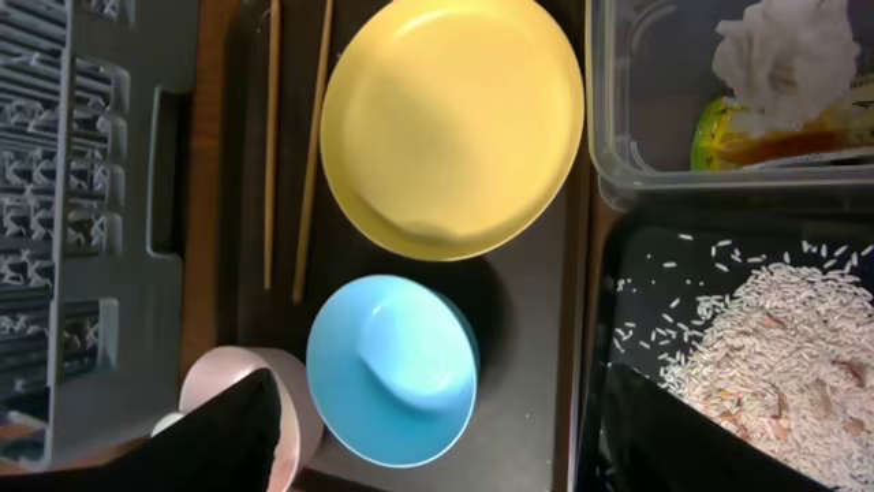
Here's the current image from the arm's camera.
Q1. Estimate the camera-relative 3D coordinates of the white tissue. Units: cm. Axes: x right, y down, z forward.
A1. [16.3, -8.8, 20.1]

